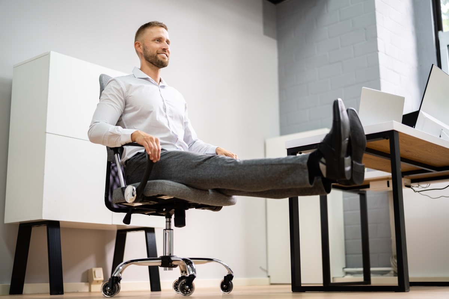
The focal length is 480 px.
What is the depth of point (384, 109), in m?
2.420
